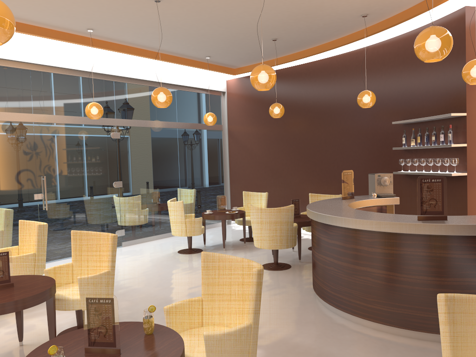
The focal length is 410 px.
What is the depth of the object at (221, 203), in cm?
827.5
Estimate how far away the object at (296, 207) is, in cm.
714.5
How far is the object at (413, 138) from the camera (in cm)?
691.4
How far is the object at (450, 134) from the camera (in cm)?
613.3
